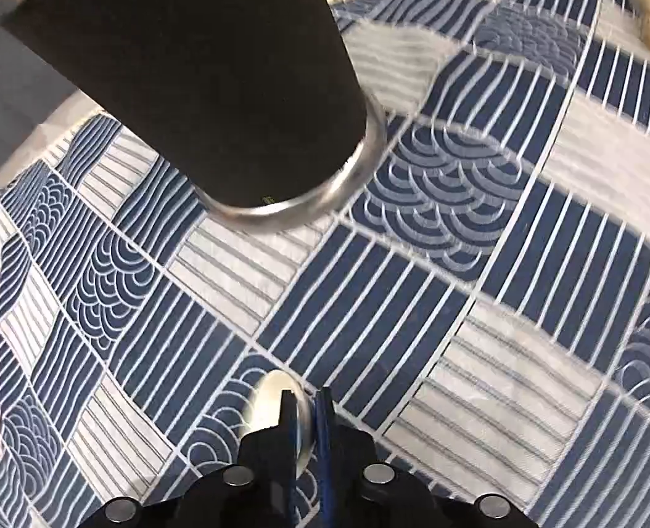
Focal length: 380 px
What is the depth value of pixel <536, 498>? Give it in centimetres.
11.8
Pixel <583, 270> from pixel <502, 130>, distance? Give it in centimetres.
8.2
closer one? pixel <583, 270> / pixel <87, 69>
pixel <87, 69>
